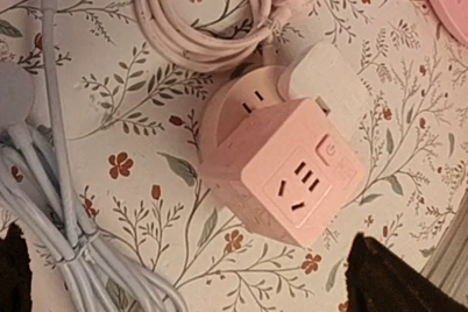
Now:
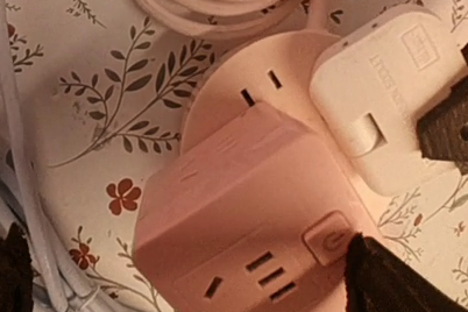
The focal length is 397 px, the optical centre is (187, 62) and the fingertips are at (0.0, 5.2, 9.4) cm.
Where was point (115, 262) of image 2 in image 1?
[110, 215]
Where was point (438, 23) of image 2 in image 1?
[350, 64]
